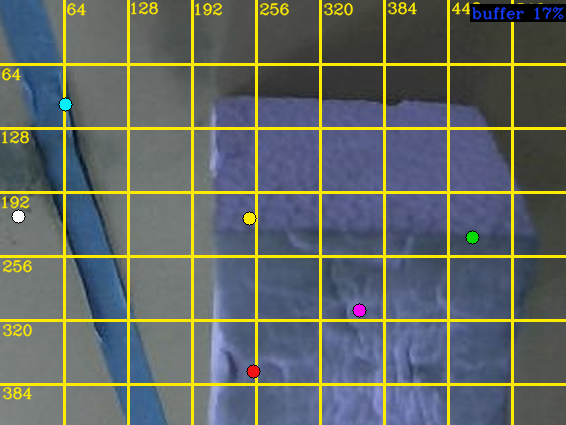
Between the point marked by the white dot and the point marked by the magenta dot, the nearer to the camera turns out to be the point marked by the magenta dot.
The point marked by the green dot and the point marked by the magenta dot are 2.4 centimetres apart.
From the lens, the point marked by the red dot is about 16.3 centimetres away.
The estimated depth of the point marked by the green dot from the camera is 15.1 centimetres.
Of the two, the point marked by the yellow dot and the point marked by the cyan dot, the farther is the point marked by the cyan dot.
